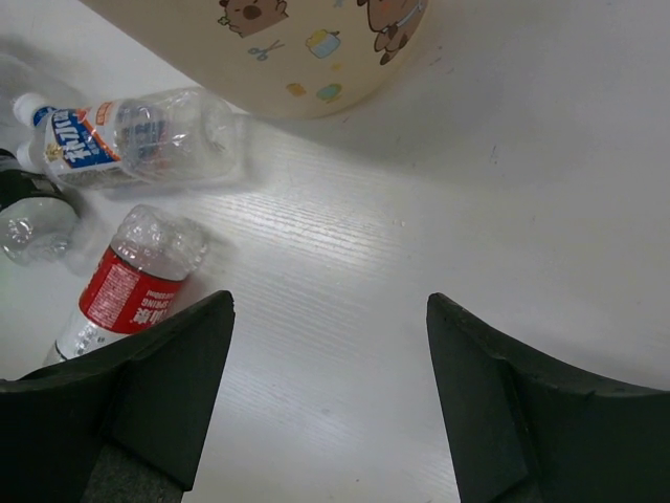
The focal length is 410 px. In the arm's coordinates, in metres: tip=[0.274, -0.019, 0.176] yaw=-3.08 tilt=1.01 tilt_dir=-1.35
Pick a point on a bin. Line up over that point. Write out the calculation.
Bin: at (304, 58)
Going straight down, the gripper lands at: (394, 300)
Gap right in the picture ≈ -0.035 m
Gap up in the picture ≈ 0.137 m
Picture right, in the arm's axes = (cos(yaw), sin(yaw)) = (cos(-3.08), sin(-3.08)) = (-0.998, -0.062)
Picture up, in the arm's axes = (-sin(yaw), cos(yaw)) = (0.062, -0.998)
Move = gap right × picture right + gap up × picture up = -0.035 × (-0.998, -0.062) + 0.137 × (0.062, -0.998) = (0.043, -0.135) m
New position = tip + move = (0.274, -0.019) + (0.043, -0.135) = (0.317, -0.154) m
Length of the move = √(0.043² + (-0.135)²) = 0.142 m
Lined up before the move (within 0.02 m)? 0.142 ≥ 0.02, so no
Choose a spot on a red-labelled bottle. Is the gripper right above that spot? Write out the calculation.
Red-labelled bottle: at (131, 288)
Going straight down, the gripper lands at: (394, 300)
Gap right in the picture ≈ -0.188 m
Gap up in the picture ≈ 0.009 m
Picture right, in the arm's axes = (cos(yaw), sin(yaw)) = (cos(-3.08), sin(-3.08)) = (-0.998, -0.062)
Picture up, in the arm's axes = (-sin(yaw), cos(yaw)) = (0.062, -0.998)
Move = gap right × picture right + gap up × picture up = -0.188 × (-0.998, -0.062) + 0.009 × (0.062, -0.998) = (0.188, 0.003) m
New position = tip + move = (0.274, -0.019) + (0.188, 0.003) = (0.462, -0.016) m
Length of the move = √(0.188² + 0.003²) = 0.188 m
Lined up (within 0.02 m)? 0.188 ≥ 0.02, so no
